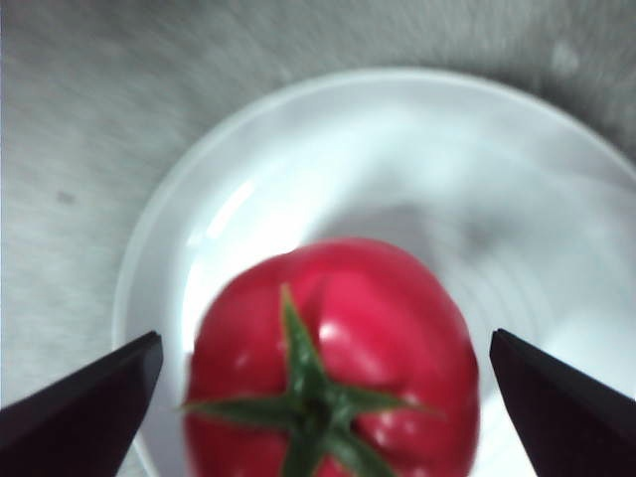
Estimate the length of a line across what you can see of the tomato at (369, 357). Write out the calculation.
Real span: about 6.6 cm
Edges: (192, 357), (474, 357)
Apparent span = 474 - 192 = 282 px
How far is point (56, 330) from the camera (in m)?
0.195
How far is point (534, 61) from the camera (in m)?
0.140
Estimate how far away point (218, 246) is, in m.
0.161
